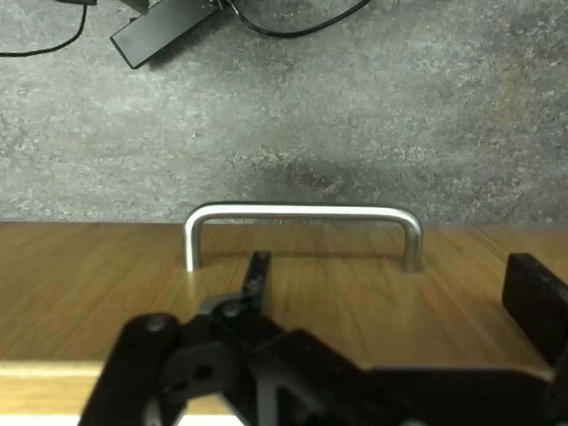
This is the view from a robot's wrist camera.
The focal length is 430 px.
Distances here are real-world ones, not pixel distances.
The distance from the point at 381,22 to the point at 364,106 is 170 millimetres.
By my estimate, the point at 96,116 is 961 millimetres from the camera.
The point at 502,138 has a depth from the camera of 928 millimetres.
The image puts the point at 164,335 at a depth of 105 millimetres.
